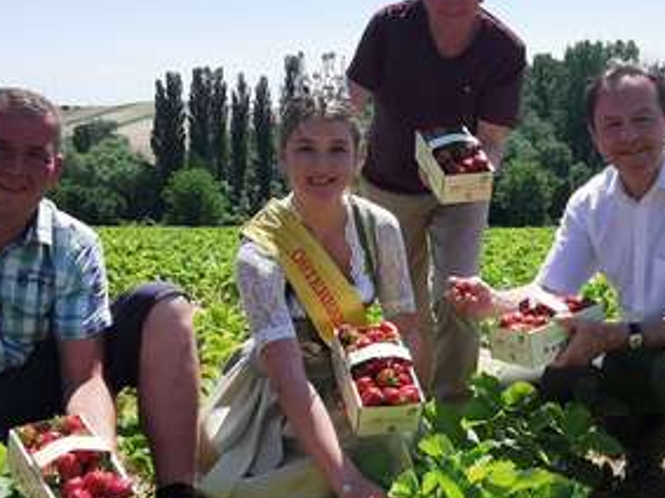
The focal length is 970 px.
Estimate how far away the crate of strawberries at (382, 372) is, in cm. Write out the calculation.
Edge pixels: (366, 324), (391, 435)
Actual size: about 32.8 cm
Apparent size = sqrt((391 - 366)^2 + (435 - 324)^2) = 114 px
Distance from the camera = focal length * actual size / apparent size = 970 * 32.8 / 114 = 279.1 cm
